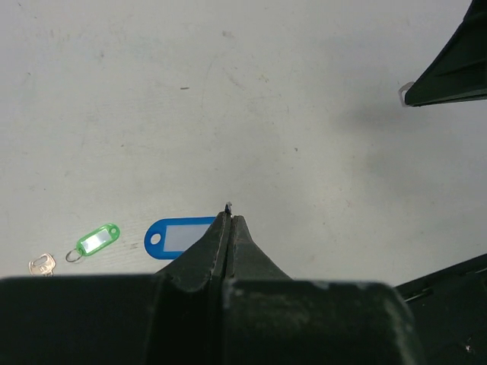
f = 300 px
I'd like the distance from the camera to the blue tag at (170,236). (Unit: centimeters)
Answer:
Around 35.9 centimeters.
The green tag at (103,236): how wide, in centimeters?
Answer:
About 2.1 centimeters across.
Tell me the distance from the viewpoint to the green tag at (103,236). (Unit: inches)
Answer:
It's roughly 13.5 inches from the lens.
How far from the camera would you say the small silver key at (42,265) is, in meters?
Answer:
The small silver key at (42,265) sits about 0.322 meters away.
